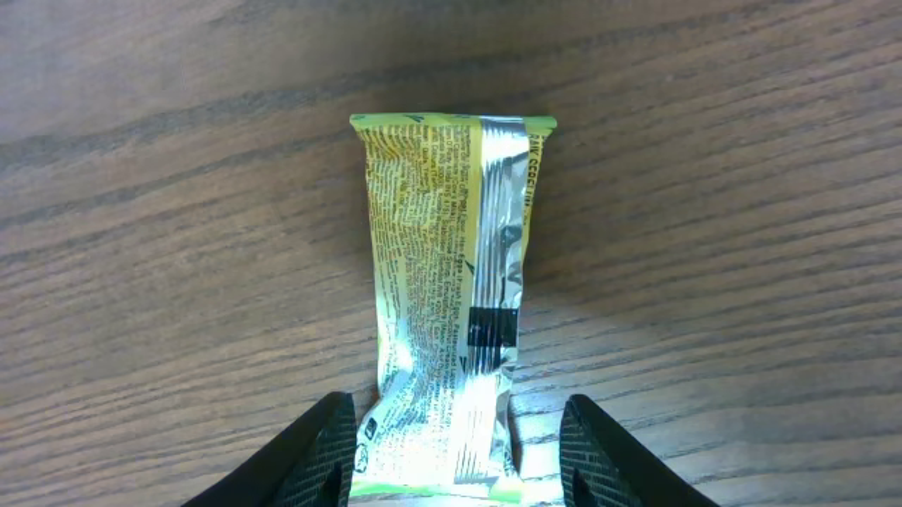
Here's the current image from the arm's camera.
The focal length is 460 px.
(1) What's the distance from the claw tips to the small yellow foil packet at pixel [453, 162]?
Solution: About 0.060 metres.
